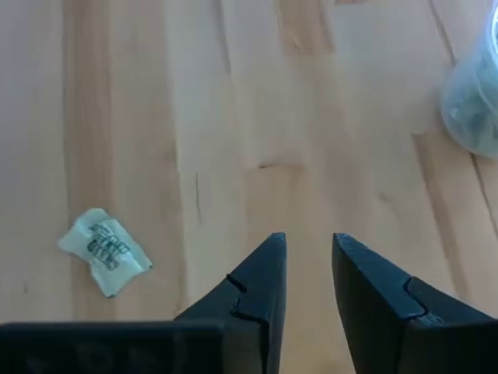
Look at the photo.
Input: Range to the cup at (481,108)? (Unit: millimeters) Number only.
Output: 226
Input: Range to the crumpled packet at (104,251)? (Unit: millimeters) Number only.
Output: 218
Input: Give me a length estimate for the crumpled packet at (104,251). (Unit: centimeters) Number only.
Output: 5.1
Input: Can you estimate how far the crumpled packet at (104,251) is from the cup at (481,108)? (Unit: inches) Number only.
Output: 10.1
